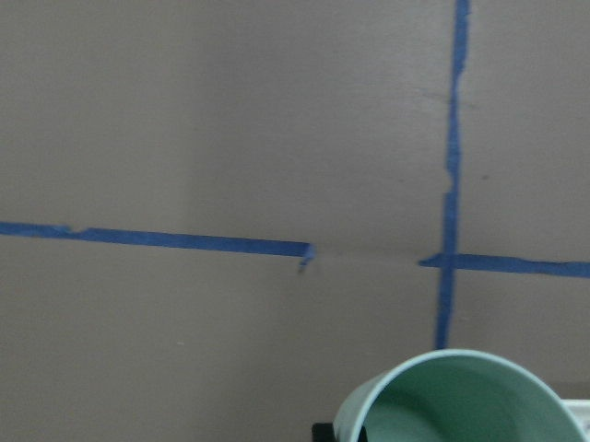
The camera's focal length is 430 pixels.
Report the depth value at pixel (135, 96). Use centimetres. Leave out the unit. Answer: 32.0
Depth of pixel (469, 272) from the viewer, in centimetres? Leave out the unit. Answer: 28.0
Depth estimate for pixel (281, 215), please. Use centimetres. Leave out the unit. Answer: 29.7
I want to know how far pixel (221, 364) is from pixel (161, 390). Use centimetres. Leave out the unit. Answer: 4.4
